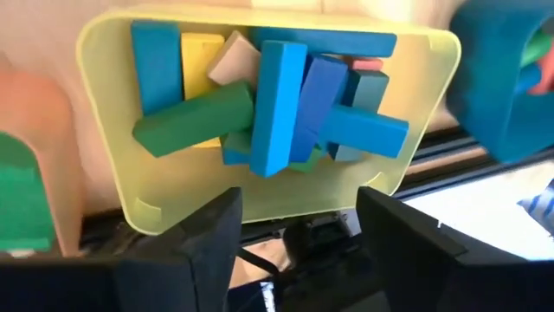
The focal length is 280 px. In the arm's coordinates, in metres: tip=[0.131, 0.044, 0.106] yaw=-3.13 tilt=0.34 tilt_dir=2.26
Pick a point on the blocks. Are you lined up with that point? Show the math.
Blocks: pixel (279, 104)
Spot straight below the gripper: (274, 135)
Offset right in the picture: about 0.002 m
Offset up in the picture: about 0.019 m
Picture right, in the arm's axes = (cos(yaw), sin(yaw)) = (cos(-3.13), sin(-3.13)) = (-1.000, -0.012)
Picture up, in the arm's axes = (-sin(yaw), cos(yaw)) = (0.012, -1.000)
Move = offset right * picture right + offset up * picture up = 0.002 * (-1.000, -0.012) + 0.019 * (0.012, -1.000) = (-0.002, -0.019) m
New position = tip + move = (0.131, 0.044) + (-0.002, -0.019) = (0.129, 0.025) m
Length of the move = sqrt((-0.002)^2 + (-0.019)^2) = 0.019 m
Lined up (within 0.02 m)? 0.019 < 0.02, so yes
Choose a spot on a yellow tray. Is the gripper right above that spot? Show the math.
Yellow tray: pixel (102, 95)
Spot straight below the gripper: (274, 135)
Offset right in the picture: about -0.076 m
Offset up in the picture: about 0.031 m
Picture right, in the arm's axes = (cos(yaw), sin(yaw)) = (cos(-3.13), sin(-3.13)) = (-1.000, -0.012)
Picture up, in the arm's axes = (-sin(yaw), cos(yaw)) = (0.012, -1.000)
Move = offset right * picture right + offset up * picture up = -0.076 * (-1.000, -0.012) + 0.031 * (0.012, -1.000) = (0.076, -0.030) m
New position = tip + move = (0.131, 0.044) + (0.076, -0.030) = (0.207, 0.014) m
Length of the move = sqrt(0.076^2 + (-0.030)^2) = 0.082 m
Lined up (within 0.02 m)? 0.082 >= 0.02, so no
